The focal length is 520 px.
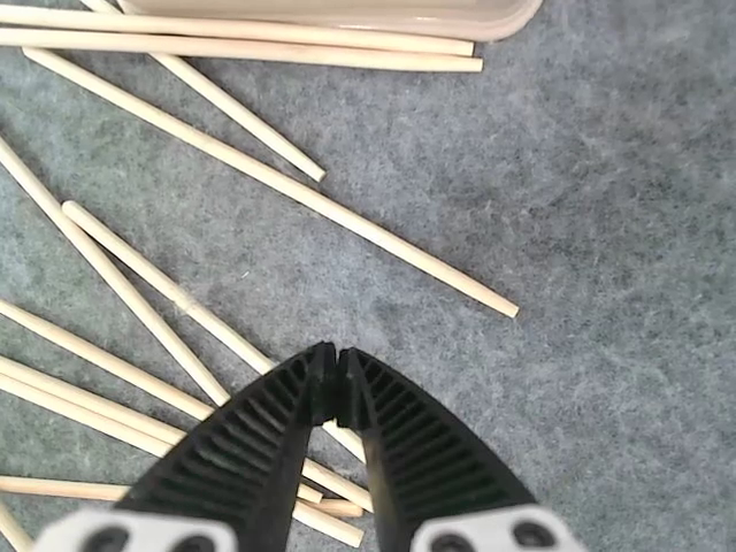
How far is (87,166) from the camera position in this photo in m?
0.187

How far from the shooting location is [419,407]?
10.7cm

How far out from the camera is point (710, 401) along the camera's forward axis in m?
0.168

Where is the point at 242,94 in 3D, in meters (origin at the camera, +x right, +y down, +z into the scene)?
(-0.047, -0.062, 0.178)

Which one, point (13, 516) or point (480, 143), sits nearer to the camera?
point (480, 143)

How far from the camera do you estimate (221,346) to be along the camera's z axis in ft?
0.614

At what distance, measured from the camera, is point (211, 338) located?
0.614 feet

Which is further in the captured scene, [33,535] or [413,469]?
[33,535]

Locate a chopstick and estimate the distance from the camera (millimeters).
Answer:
(174, 293), 187 millimeters

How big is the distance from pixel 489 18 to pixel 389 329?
0.342ft

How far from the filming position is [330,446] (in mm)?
185

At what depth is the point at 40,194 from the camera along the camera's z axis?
0.618 ft

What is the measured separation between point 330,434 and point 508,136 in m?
0.119

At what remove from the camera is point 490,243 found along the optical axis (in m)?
0.172

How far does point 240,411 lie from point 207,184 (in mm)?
105

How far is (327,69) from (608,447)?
0.157 m

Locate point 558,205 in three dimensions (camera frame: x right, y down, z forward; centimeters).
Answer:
(5.8, -2.3, 16.8)

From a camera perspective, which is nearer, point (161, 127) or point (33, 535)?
point (161, 127)
